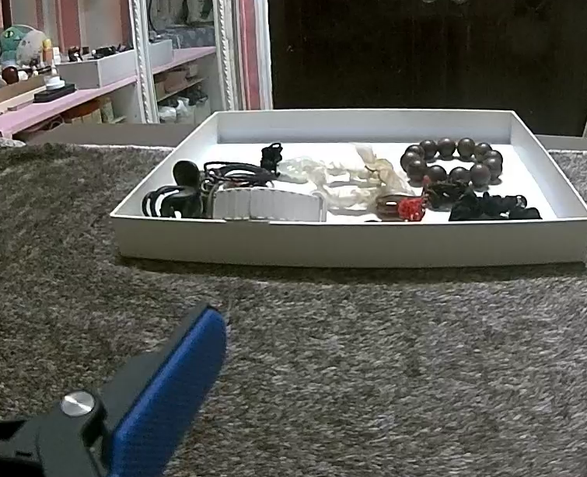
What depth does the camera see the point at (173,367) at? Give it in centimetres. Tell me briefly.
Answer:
From the viewpoint of this photo, the point at (173,367) is 9 centimetres away.
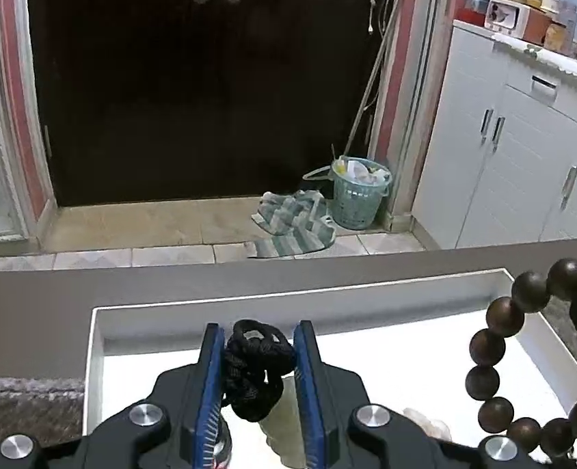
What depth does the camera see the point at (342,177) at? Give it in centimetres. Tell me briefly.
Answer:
From the viewpoint of this photo, the point at (342,177) is 170 centimetres away.
